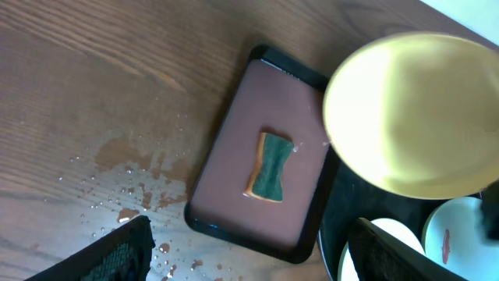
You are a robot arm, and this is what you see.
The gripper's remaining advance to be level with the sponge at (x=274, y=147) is 255 millimetres.
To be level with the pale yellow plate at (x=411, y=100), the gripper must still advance 202 millimetres.
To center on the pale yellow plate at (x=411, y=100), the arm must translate right.
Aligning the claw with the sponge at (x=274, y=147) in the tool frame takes 34 millimetres right and 99 millimetres down.
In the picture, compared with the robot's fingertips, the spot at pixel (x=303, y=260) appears lower.
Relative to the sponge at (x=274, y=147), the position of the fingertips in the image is lower.
